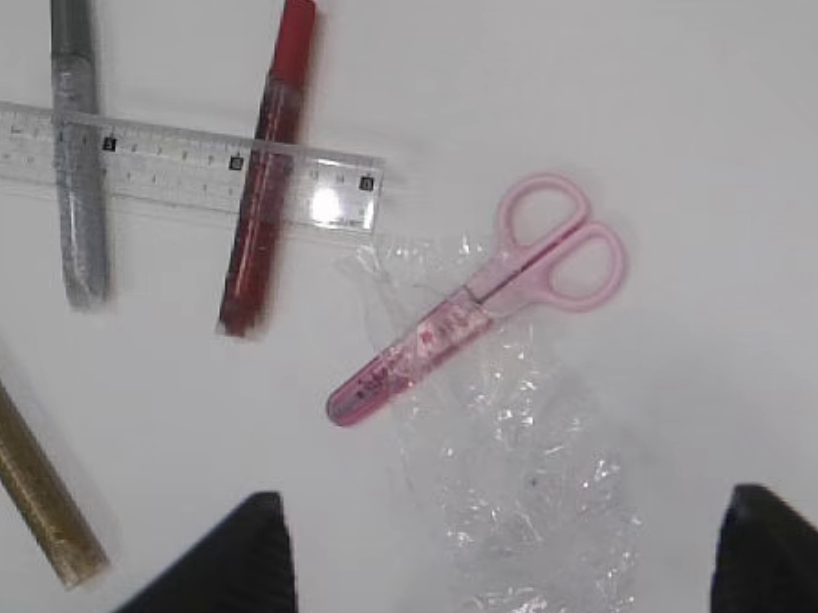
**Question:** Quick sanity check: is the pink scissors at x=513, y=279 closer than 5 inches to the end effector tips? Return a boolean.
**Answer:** false

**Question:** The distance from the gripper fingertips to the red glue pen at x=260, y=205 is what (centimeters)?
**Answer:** The fingertips are 23.7 centimeters from the red glue pen at x=260, y=205.

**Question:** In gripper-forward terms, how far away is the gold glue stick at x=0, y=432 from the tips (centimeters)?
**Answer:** 19.2 centimeters more.

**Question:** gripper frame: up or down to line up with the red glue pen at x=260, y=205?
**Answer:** To aim directly at the red glue pen at x=260, y=205, the end effector must shift, in its own frame, down.

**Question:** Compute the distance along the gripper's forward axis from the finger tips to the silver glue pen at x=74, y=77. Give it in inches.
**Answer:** About 10.2 inches, forward only.

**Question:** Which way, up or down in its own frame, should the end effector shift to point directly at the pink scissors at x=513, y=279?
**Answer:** In the gripper frame, pointing straight at the pink scissors at x=513, y=279 requires the gripper to move down.

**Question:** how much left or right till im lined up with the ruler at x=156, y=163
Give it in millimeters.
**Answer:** About 123 millimeters left, I think.

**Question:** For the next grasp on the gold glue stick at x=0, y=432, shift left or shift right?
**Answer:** I'm going with left.

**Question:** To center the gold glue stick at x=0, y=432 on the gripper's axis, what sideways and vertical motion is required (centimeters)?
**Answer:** The sideways and vertical offset from the gripper's axis to the gold glue stick at x=0, y=432 is 18.0 centimeters left and 10.0 centimeters down.

